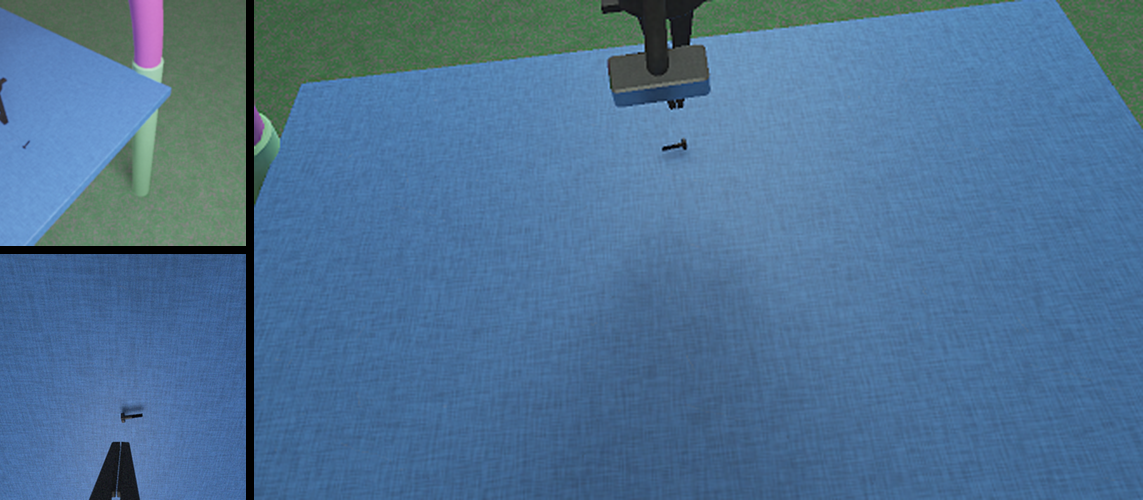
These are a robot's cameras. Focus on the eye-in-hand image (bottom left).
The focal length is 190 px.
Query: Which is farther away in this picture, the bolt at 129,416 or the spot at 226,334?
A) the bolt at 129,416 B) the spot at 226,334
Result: A
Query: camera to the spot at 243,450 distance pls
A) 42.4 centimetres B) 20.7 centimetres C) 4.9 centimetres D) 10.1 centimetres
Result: B
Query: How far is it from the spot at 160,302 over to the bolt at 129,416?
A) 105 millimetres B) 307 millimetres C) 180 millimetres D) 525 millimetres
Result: A
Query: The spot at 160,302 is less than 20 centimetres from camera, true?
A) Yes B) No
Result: A
